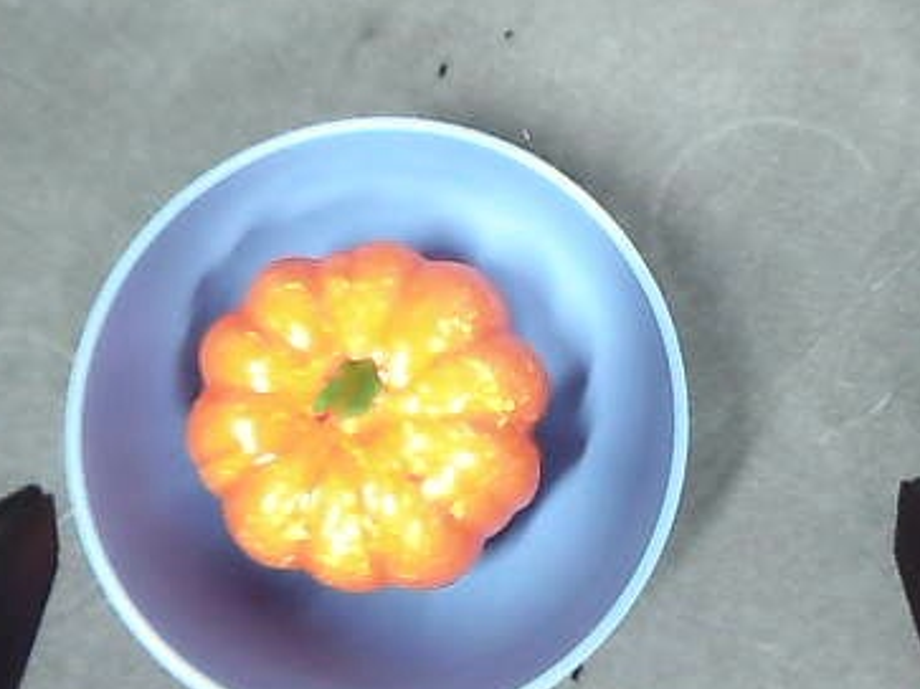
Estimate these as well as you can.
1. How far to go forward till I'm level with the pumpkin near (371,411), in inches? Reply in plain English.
Counting only the direction the gripper points, the pumpkin near (371,411) is ahead of the jaw tips by 4.5 in.
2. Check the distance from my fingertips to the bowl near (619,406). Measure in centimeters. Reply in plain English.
The distance separating the bowl near (619,406) from the fingertips is 15.8 cm.
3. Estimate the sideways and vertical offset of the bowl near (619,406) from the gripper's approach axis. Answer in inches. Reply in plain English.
To center the bowl near (619,406) on the tool axis, the gripper moves 1.4 in to the right and 2.5 in down.
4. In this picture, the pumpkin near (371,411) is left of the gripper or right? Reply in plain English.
Relative to the end effector, the pumpkin near (371,411) falls on the left.
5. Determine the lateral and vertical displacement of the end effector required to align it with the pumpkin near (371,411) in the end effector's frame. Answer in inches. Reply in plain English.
The in-plane displacement from the gripper axis to the pumpkin near (371,411) amounts to 0.9 in to the left and 2.0 in down.
